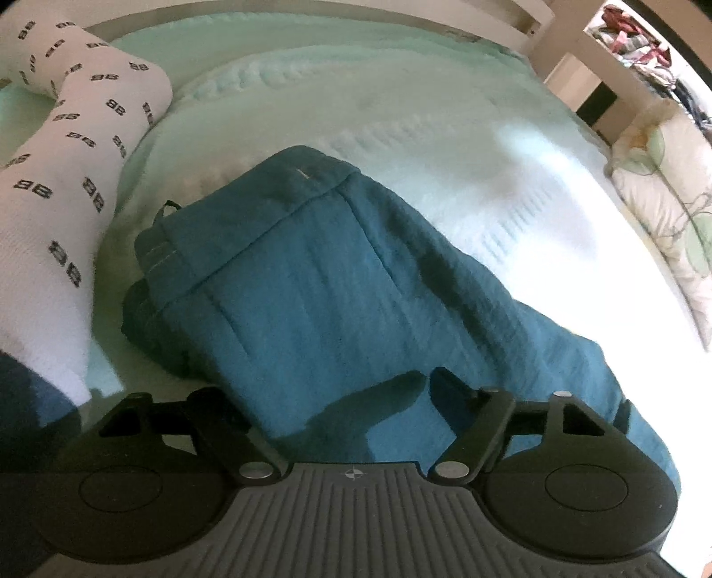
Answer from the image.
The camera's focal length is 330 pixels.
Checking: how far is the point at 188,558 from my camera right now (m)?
0.04 m
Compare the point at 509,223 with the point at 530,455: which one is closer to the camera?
the point at 530,455
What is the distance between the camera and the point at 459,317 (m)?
0.17 m
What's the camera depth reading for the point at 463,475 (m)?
0.06 m
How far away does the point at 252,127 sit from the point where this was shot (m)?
0.23 m
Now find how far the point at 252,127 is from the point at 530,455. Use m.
0.27 m
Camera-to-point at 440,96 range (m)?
0.38 m
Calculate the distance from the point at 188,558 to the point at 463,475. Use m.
0.05 m
